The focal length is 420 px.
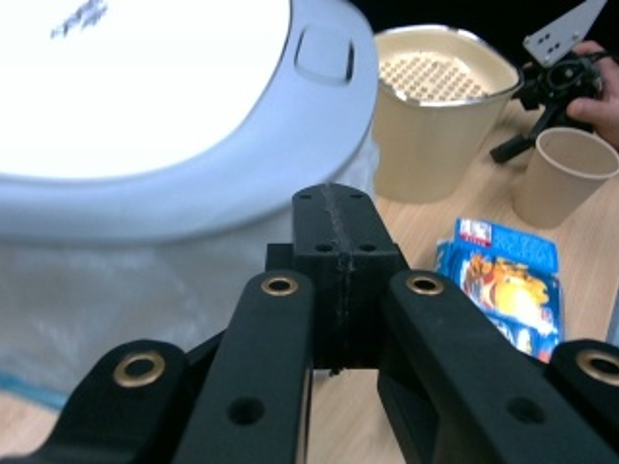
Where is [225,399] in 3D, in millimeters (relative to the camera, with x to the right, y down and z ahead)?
(-11, 21, 53)

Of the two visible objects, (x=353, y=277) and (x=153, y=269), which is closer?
(x=353, y=277)

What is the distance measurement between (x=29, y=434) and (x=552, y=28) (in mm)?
608

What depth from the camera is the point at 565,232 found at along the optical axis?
0.450 meters

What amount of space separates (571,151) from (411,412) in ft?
1.503

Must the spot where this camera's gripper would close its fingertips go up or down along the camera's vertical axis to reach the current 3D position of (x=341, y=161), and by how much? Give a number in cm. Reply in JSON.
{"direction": "up", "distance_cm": 2.4}

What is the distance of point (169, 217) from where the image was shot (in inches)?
4.29

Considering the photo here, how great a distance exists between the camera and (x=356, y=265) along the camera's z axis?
8.4 cm

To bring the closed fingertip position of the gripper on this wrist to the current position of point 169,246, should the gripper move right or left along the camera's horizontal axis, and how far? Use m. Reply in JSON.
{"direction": "left", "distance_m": 0.044}

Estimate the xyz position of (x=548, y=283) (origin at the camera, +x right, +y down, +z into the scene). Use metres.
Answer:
(0.190, 0.041, 0.338)

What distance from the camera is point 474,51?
0.448 metres

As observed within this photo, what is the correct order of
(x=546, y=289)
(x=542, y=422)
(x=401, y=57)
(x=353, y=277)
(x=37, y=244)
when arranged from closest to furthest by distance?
(x=542, y=422)
(x=353, y=277)
(x=37, y=244)
(x=546, y=289)
(x=401, y=57)

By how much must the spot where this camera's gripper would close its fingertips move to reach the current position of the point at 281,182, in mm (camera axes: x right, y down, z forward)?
(-15, -16, 7)

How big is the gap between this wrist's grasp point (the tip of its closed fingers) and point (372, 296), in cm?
2.8

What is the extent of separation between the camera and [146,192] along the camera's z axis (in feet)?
0.354

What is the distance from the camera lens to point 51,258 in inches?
4.35

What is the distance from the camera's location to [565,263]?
0.423 metres

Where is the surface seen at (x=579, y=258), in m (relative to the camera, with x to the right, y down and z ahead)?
(0.272, 0.026, 0.428)

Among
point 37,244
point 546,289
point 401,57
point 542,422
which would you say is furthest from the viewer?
point 401,57

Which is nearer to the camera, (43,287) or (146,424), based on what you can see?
(146,424)

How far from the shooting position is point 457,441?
55 mm

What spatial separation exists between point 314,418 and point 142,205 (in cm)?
25.6

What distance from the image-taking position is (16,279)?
117mm

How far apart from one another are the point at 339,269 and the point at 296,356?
2.7cm

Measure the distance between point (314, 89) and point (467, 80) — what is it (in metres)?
0.354

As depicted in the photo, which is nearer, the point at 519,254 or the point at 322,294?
the point at 322,294

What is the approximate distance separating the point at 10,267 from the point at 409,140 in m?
0.346
